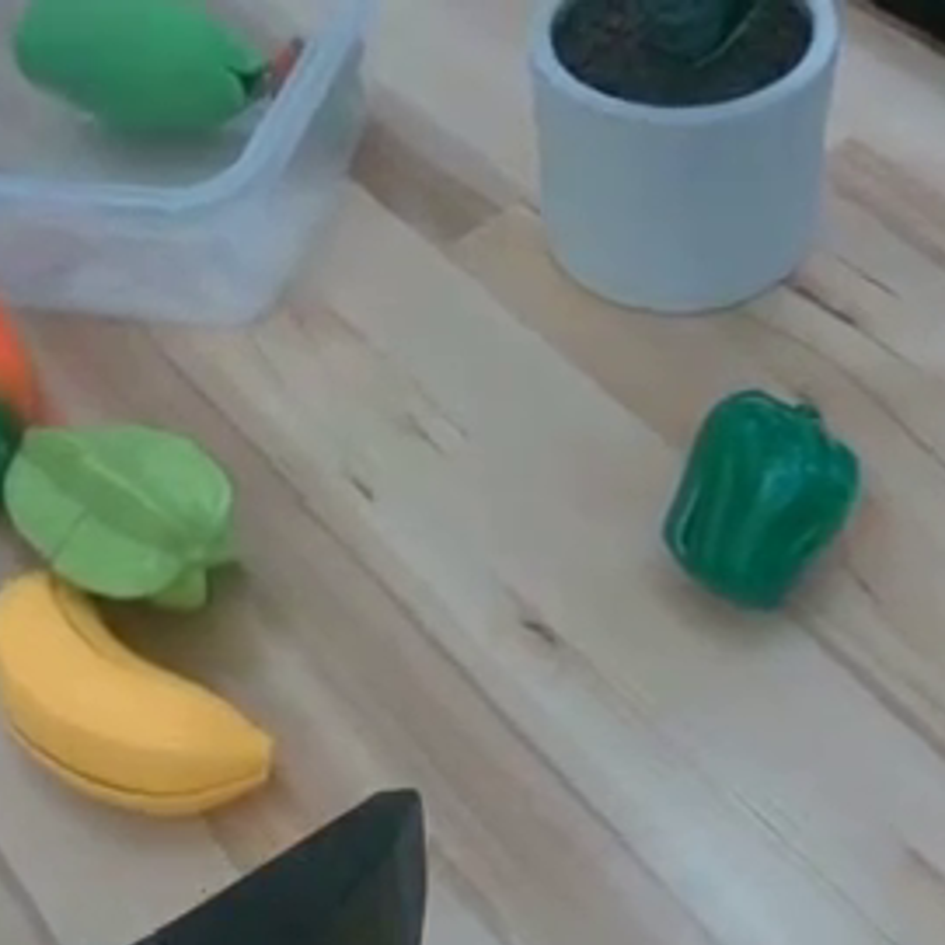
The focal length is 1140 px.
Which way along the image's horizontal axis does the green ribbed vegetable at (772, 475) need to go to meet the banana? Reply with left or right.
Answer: left
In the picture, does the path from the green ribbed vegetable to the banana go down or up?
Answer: down
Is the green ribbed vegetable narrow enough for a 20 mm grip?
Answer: no
